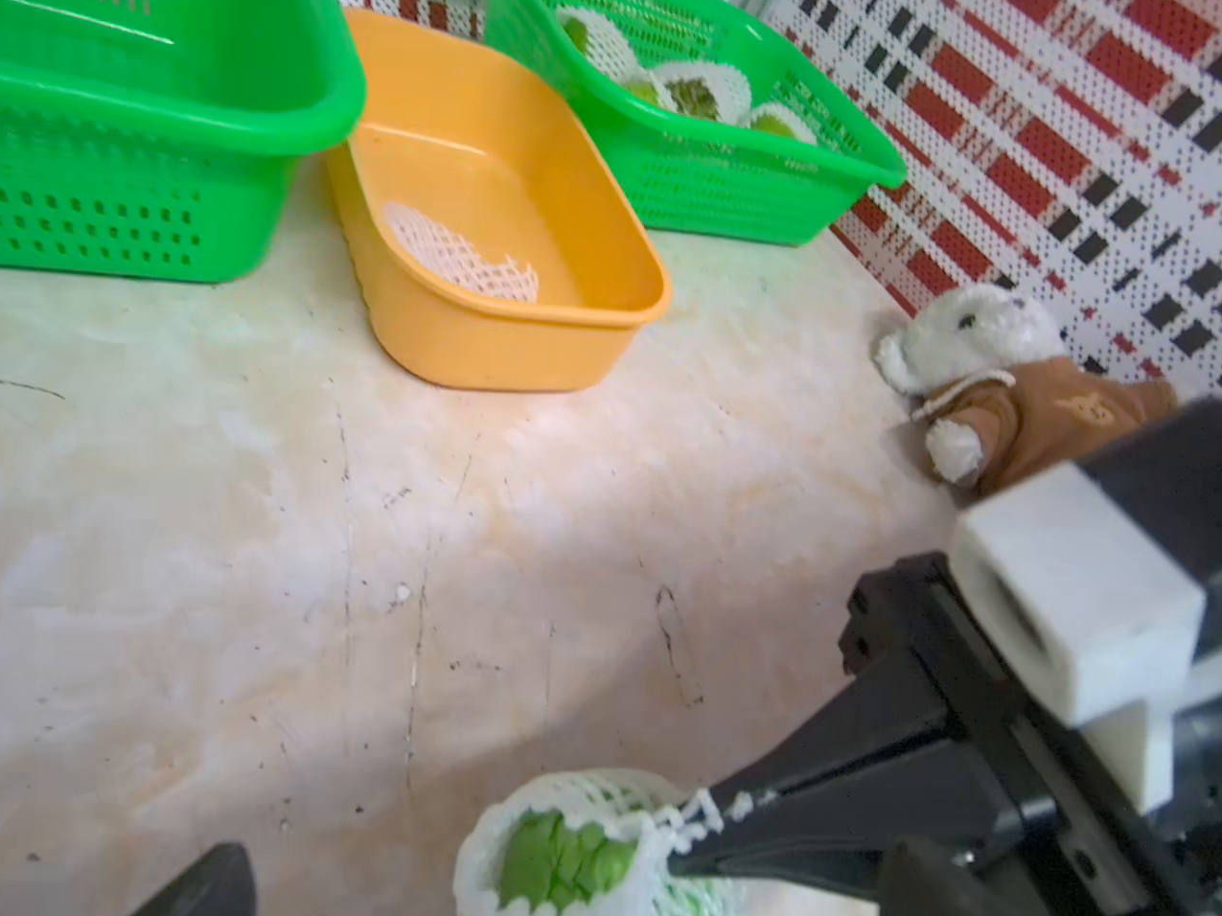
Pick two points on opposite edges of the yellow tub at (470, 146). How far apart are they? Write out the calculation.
Actual size ≈ 25.3 cm
Edges: (352, 9), (571, 389)
Apparent size = sqrt((571 - 352)^2 + (389 - 9)^2) = 439 px
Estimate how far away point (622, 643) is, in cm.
29.3
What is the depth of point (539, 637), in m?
0.277
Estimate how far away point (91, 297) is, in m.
0.278
